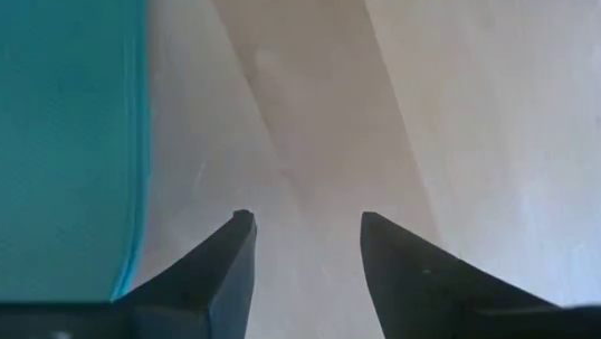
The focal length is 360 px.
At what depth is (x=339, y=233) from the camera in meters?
0.146

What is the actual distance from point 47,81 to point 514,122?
6.97 inches

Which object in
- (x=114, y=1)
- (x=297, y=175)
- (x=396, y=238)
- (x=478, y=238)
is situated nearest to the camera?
(x=396, y=238)

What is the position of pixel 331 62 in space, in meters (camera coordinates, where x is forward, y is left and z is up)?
(0.132, -0.011, 0.039)

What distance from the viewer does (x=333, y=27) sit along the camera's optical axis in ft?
0.425

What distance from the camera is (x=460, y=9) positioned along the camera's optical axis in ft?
0.464

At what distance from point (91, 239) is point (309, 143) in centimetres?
8.3

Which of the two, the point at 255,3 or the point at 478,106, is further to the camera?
the point at 478,106

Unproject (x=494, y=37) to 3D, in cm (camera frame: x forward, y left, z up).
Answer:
(14.8, -7.7, 5.3)

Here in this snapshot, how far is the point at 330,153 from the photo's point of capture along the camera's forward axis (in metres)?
0.139

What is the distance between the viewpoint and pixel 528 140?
16.3cm

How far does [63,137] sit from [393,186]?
12.0 centimetres

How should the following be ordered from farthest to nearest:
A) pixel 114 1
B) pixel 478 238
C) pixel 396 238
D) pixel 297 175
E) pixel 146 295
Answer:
pixel 478 238 > pixel 297 175 > pixel 114 1 > pixel 396 238 > pixel 146 295

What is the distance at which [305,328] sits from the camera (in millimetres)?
151

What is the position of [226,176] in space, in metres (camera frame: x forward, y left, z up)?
(0.129, 0.027, -0.002)

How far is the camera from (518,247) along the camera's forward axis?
17.3 cm

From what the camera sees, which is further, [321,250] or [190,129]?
[321,250]

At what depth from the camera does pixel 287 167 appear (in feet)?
0.442

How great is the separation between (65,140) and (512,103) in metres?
0.171

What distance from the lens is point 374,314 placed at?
159mm

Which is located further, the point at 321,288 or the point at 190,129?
the point at 321,288

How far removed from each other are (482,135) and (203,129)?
115mm

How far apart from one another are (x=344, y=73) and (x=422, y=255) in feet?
0.264
